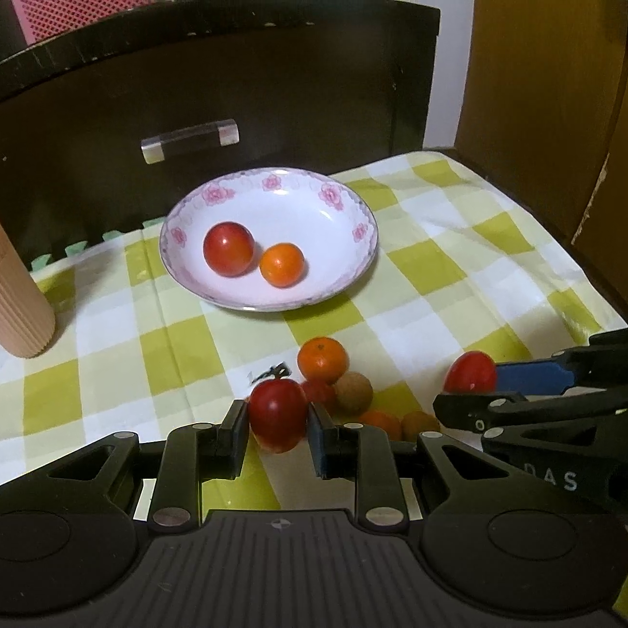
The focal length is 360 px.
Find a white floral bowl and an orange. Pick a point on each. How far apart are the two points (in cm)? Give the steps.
White floral bowl: pixel (330, 271), depth ≈ 29.8 cm
Orange: pixel (281, 264), depth ≈ 27.3 cm
Difference in the image plane ≈ 4.0 cm
Depth difference = 29.8 - 27.3 = 2.5 cm
Total distance = sqrt(difference in the image plane^2 + depth difference^2) = sqrt(4.0^2 + 2.5^2) = 4.7 cm
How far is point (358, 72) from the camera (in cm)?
29.9
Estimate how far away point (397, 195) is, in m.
0.361
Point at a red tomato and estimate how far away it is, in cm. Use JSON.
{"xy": [229, 248], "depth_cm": 27.6}
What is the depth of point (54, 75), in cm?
20.9
